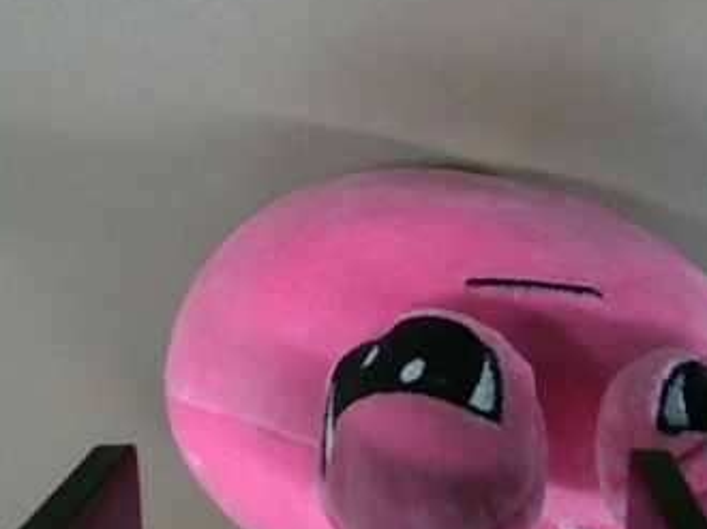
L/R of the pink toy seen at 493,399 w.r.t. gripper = right
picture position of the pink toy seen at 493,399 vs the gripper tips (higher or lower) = higher
